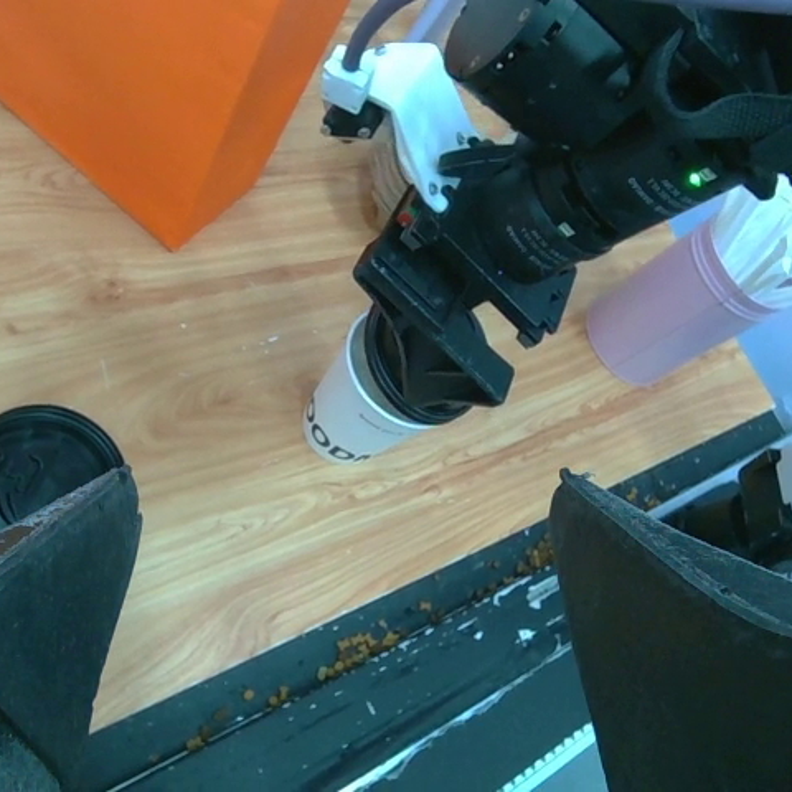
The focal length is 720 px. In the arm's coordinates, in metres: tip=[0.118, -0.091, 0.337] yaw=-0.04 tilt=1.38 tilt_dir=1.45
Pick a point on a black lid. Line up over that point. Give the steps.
Black lid: at (38, 452)
Going straight down, the gripper lands at: (113, 665)
Offset right in the picture ≈ -0.064 m
Offset up in the picture ≈ 0.109 m
Picture right, in the arm's axes = (cos(yaw), sin(yaw)) = (cos(-0.04), sin(-0.04)) = (0.999, -0.040)
Picture up, in the arm's axes = (-sin(yaw), cos(yaw)) = (0.040, 0.999)
Move = offset right · picture right + offset up · picture up = -0.064 · (0.999, -0.040) + 0.109 · (0.040, 0.999) = (-0.060, 0.111) m
Goal = tip + move = (0.118, -0.091) + (-0.060, 0.111) = (0.058, 0.020) m
Distance to move = √((-0.060)² + 0.111²) = 0.126 m
Lined up already (within 0.02 m)? 0.126 ≥ 0.02, so no
